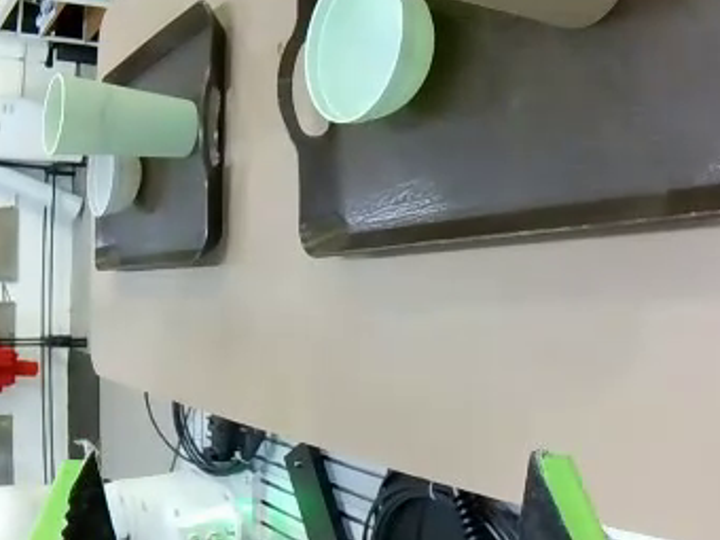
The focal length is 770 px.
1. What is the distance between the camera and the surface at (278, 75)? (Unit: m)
Approximately 0.682 metres.
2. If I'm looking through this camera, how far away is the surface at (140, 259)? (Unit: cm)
It's roughly 93.2 centimetres from the lens.
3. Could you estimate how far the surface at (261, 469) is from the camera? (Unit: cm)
It's about 98.8 centimetres away.
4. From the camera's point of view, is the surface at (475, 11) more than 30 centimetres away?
yes
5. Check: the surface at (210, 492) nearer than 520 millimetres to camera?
no
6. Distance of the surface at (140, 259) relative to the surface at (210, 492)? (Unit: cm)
About 33.6 centimetres apart.
